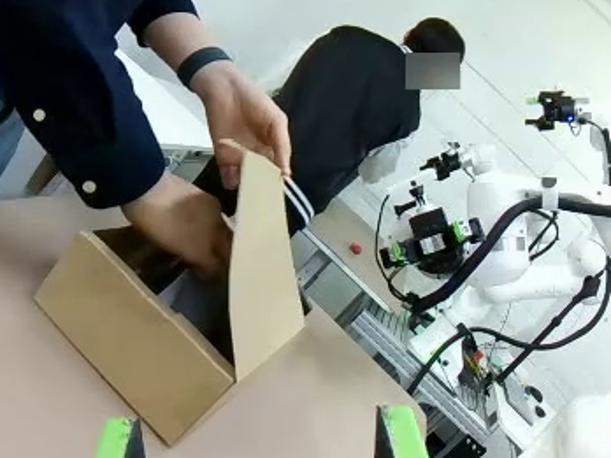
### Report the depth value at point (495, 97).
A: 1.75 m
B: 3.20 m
B

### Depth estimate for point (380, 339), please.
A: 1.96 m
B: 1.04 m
A

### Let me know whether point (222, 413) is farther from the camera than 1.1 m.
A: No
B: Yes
A

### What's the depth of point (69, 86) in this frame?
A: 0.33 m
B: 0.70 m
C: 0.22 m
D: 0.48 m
D

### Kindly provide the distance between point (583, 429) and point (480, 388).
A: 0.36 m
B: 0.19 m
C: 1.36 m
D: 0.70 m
C

